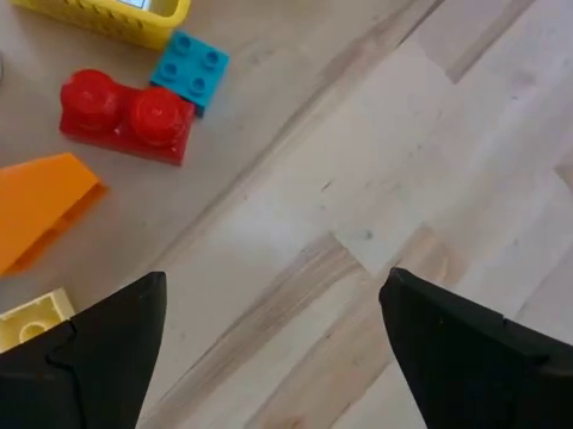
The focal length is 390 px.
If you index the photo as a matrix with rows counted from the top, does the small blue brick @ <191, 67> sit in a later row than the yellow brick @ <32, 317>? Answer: no
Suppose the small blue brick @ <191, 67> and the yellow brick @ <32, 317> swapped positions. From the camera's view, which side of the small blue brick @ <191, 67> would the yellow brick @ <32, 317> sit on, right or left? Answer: right
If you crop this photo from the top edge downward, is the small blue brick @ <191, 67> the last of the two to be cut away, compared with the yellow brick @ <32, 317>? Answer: no
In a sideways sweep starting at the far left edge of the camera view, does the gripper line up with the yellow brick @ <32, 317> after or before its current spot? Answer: before
